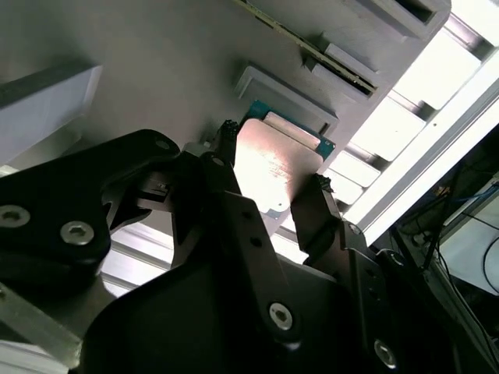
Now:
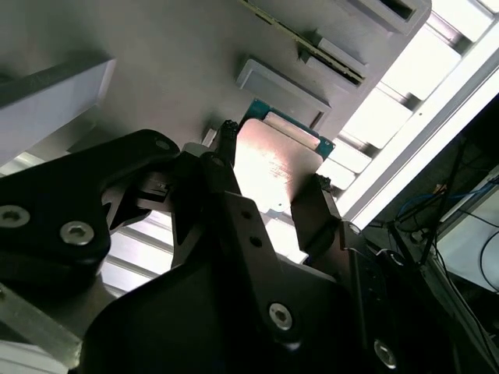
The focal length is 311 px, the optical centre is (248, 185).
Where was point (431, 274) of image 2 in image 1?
[434, 278]
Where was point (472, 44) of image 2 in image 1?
[494, 48]
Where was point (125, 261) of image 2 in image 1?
[118, 277]
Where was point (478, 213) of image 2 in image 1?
[481, 216]
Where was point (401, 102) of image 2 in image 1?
[414, 111]
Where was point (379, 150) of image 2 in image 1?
[388, 163]
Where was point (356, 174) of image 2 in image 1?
[364, 188]
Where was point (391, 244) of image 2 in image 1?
[393, 246]
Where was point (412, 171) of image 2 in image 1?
[425, 185]
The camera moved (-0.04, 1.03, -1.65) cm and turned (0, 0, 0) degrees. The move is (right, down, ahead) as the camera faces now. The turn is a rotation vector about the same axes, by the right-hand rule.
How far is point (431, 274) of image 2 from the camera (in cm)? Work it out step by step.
In image 1: (434, 278)
Lens distortion: small
With the camera's turn undone = (434, 278) rotated by (0, 0, 0) degrees = (434, 278)
Shift in y = 278 − 274 = 4 px, too small to triangulate
Depth ≈ 100.7 cm
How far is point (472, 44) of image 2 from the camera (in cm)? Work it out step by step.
In image 1: (494, 48)
Lens distortion: small
With the camera's turn undone = (494, 48) rotated by (0, 0, 0) degrees = (494, 48)
Shift in x = 494 − 472 = 22 px
Pixels from centre = 494 − 248 = 246 px
Depth = (focal length × move right − pixels from centre × move ahead) / shift = (311 × (-0.04) − 246 × (-1.65)) / 22 = (-12.44 − (-405.9)) / 22 = 393.46 / 22 = 17.9 cm
